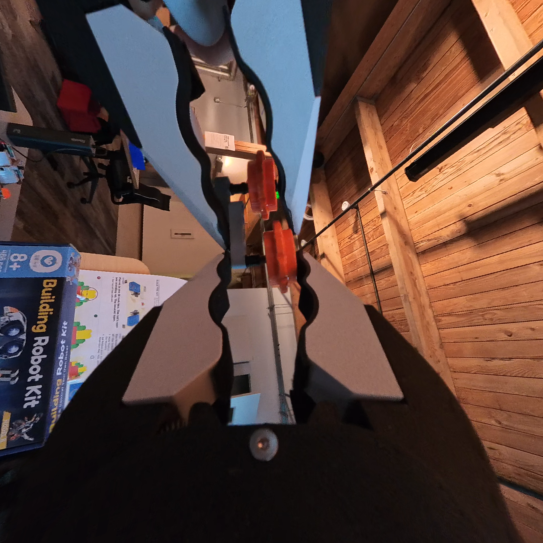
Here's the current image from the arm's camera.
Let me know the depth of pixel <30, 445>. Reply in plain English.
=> The depth is 338 mm.
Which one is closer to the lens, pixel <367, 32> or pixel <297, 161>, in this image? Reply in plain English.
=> The closer one is pixel <297, 161>.
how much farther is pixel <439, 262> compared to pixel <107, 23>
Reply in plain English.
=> Depth difference is 2254 mm.
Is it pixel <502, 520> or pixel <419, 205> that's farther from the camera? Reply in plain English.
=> Pixel <419, 205> is further away.
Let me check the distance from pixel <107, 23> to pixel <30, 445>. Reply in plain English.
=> About 507 mm.
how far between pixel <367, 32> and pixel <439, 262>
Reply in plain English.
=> Somewhere around 2365 mm.
